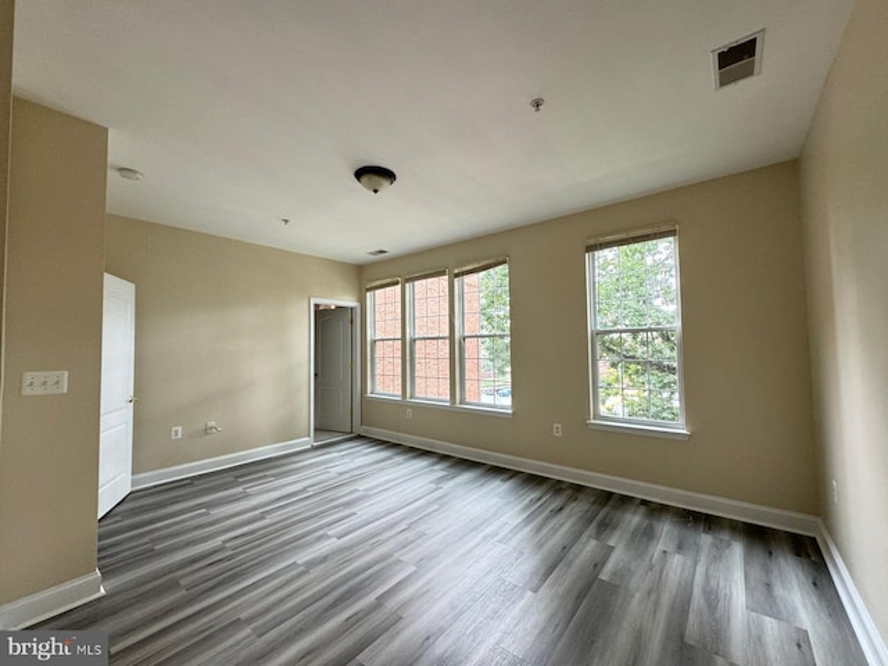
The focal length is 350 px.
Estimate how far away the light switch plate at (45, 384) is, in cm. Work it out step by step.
Edges: (21, 384), (68, 382)
Real size ≈ 24.5 cm
Apparent size = sqrt((68 - 21)^2 + (384 - 382)^2) = 47 px
Distance = focal length * real size / apparent size = 350 * 24.5 / 47 = 182.4 cm
